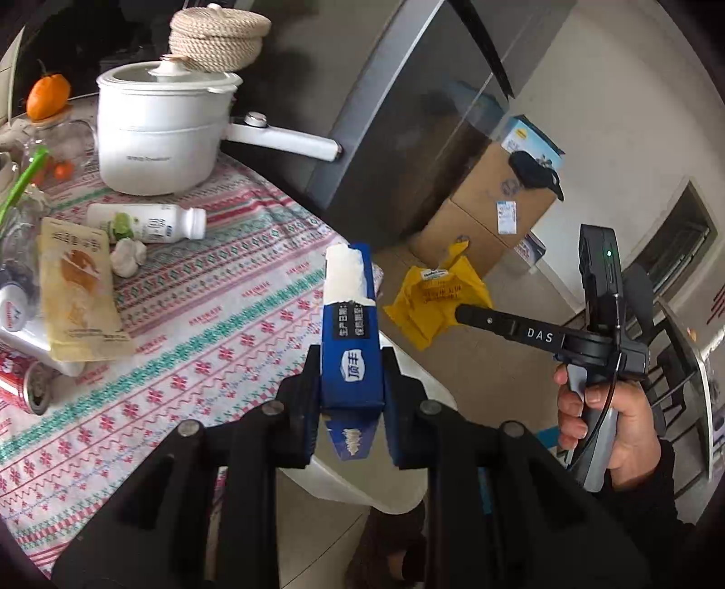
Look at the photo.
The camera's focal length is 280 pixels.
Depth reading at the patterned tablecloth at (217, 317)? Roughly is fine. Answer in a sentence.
I'd estimate 27cm.

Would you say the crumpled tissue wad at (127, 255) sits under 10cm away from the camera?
No.

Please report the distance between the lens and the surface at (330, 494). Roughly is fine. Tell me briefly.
Roughly 34cm from the viewpoint.

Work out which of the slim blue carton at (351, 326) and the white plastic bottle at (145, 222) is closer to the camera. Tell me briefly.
the slim blue carton

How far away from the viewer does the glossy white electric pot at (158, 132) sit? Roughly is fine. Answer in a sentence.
I'd estimate 25cm.

